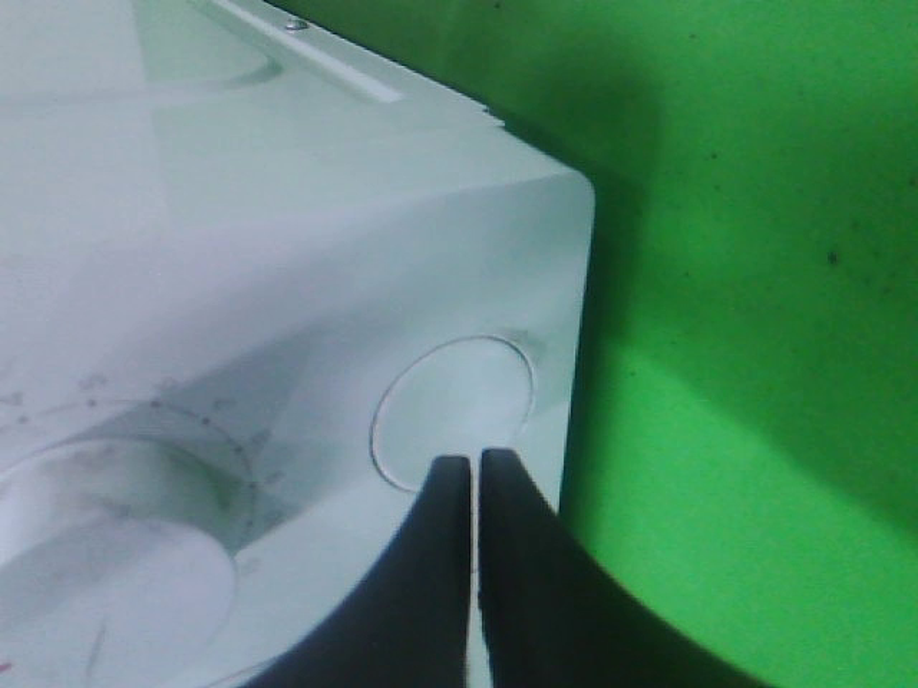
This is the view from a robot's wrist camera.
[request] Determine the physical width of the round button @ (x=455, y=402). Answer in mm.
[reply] Around 34 mm, I'd say.
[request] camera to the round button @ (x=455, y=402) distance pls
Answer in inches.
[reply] Roughly 5.3 in.
